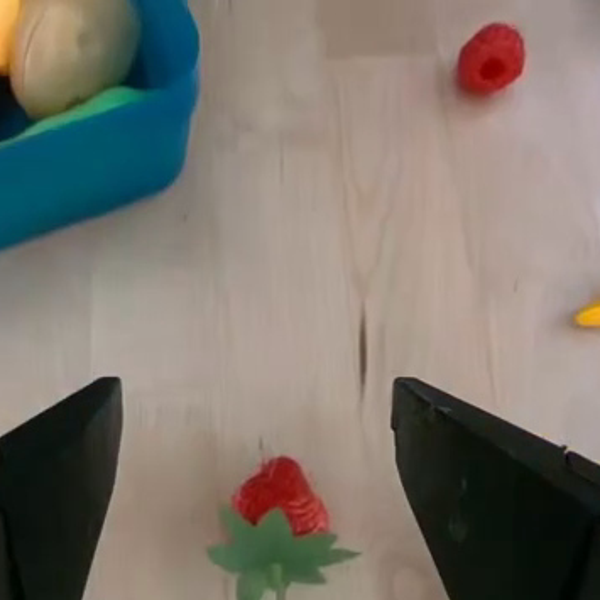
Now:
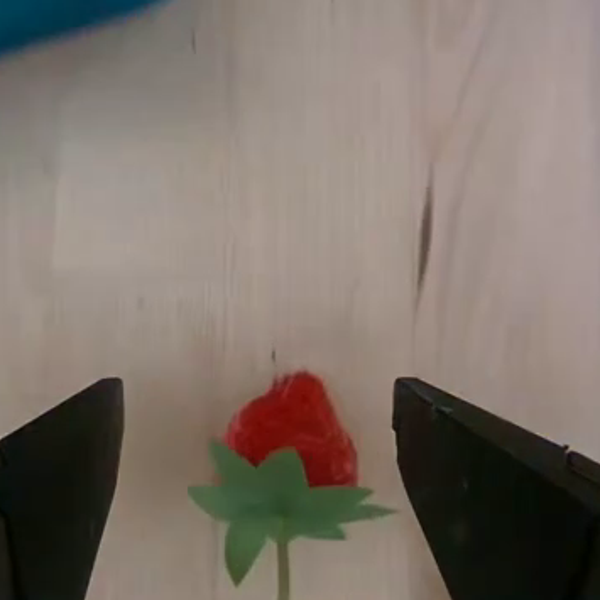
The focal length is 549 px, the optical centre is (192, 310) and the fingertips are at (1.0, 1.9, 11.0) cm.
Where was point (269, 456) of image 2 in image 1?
[264, 517]
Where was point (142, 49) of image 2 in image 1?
[149, 225]
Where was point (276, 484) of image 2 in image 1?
[270, 536]
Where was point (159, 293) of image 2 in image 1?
[173, 402]
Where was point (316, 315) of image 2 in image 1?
[289, 413]
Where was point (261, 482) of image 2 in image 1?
[259, 536]
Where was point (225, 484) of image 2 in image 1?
[233, 541]
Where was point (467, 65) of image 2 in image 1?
[380, 226]
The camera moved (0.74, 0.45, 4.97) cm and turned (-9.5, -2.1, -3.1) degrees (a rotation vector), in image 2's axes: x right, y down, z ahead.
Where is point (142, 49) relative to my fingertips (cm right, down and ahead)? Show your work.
Match in image 1: (149, 225)
Lens distortion: small
Corrected for the turn = (149, 225) rotated by (9.5, 2.1, 3.1) degrees = (175, 127)
Disparity in y = 127 - 49 = 78 px
Pixels from centre = 127 - 310 = -183 px
Depth = (focal length × move down - pixels from centre × move ahead) / disparity = (549 × 0.45 - (-183) × 4.97) / 78 = (247.05 - (-909.51)) / 78 = 1156.56 / 78 = 14.8 cm
Right of the camera = (x - centre x) × depth / focal length = (142 - 192) × 14.8 / 549 = -1.3 cm
Down from the camera = (y - centre y) × depth / focal length = (49 - 310) × 14.8 / 549 = -7.0 cm
From the fingertips = (right, down, depth) - fingertips = (-1.3, -7.0, 14.8) - (1.0, 1.9, 11.0) = (-2.3, -8.9, 3.8) cm
Between the fingers? no
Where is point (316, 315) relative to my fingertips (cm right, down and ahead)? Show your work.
Match in image 1: (289, 413)
Lens distortion: small
Corrected for the turn = (289, 413) rotated by (9.5, 2.1, 3.1) degrees = (305, 327)
Disparity in y = 327 - 315 = 12 px
Pixels from centre = 327 - 310 = 17 px
Depth = (focal length × move down - pixels from centre × move ahead) / disparity = (549 × 0.45 - 17 × 4.97) / 12 = (247.05 - 84.49) / 12 = 162.56 / 12 = 13.5 cm
Right of the camera = (x - centre x) × depth / focal length = (316 - 192) × 13.5 / 549 = 3.0 cm
Down from the camera = (y - centre y) × depth / focal length = (315 - 310) × 13.5 / 549 = 0.1 cm
From the fingertips = (right, down, depth) - fingertips = (3.0, 0.1, 13.5) - (1.0, 1.9, 11.0) = (2.0, -1.8, 2.5) cm
Between the fingers? no
